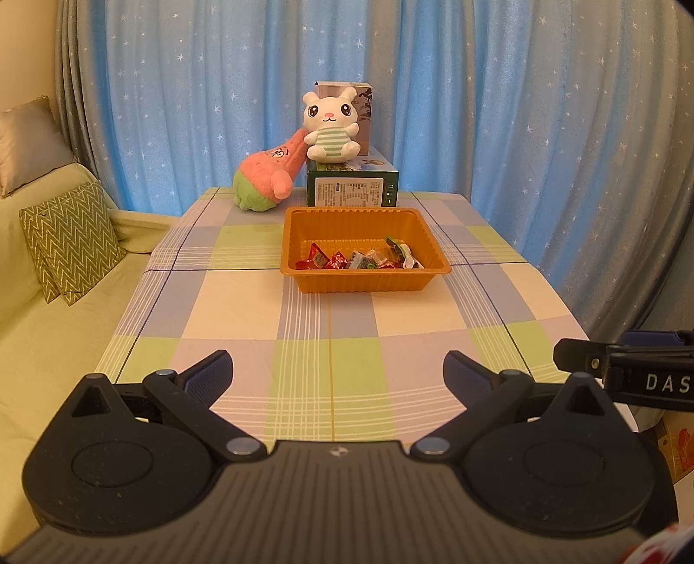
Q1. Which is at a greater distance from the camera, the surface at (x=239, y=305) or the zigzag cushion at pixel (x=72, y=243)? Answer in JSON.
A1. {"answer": "zigzag cushion at pixel (x=72, y=243)"}

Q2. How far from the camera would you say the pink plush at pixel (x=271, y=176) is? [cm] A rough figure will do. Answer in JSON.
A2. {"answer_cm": 73}

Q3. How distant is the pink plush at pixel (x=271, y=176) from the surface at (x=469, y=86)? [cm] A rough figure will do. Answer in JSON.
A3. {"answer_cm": 61}

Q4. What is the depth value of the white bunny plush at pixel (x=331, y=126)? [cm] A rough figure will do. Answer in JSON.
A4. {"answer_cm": 66}

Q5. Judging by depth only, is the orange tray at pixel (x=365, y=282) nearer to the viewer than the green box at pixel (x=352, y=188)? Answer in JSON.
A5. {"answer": true}

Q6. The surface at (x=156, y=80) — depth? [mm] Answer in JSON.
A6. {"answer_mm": 950}

